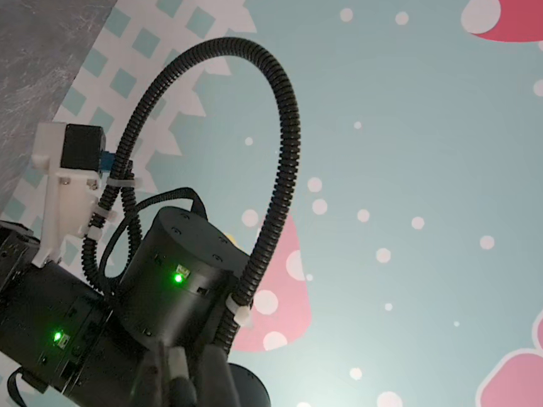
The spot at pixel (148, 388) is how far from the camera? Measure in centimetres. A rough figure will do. around 8 cm
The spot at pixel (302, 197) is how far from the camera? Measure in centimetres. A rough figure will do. around 57 cm
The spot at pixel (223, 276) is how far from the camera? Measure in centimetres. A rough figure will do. around 23 cm
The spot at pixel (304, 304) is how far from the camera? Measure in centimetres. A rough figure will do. around 60 cm
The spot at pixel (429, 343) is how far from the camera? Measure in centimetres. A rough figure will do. around 61 cm
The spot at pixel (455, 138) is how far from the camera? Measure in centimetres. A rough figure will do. around 57 cm
